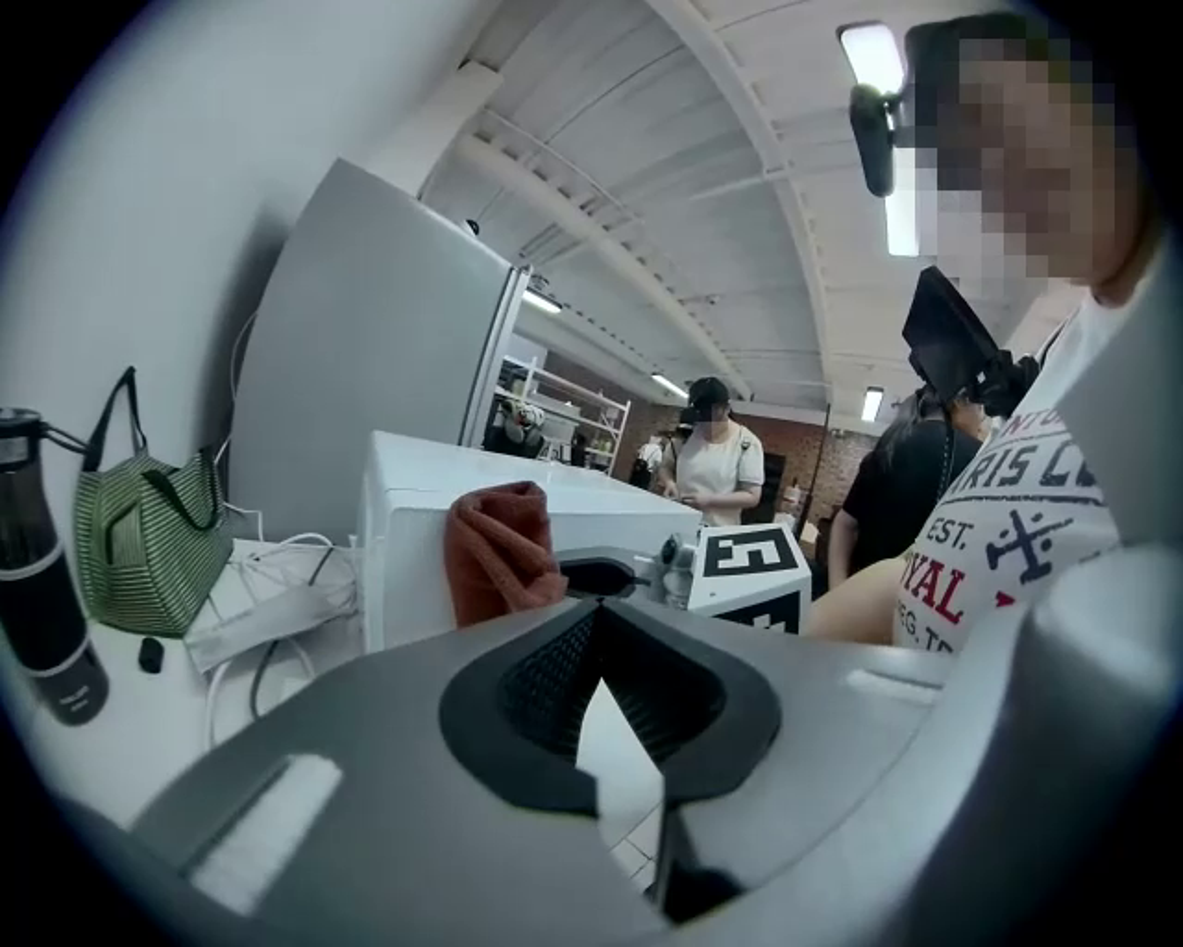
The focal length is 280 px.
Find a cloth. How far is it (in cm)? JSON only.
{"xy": [498, 550], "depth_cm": 15.1}
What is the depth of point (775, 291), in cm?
205.7
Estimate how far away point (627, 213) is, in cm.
173.8
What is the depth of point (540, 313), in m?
3.766
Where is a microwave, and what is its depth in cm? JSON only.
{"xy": [409, 565], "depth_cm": 15.1}
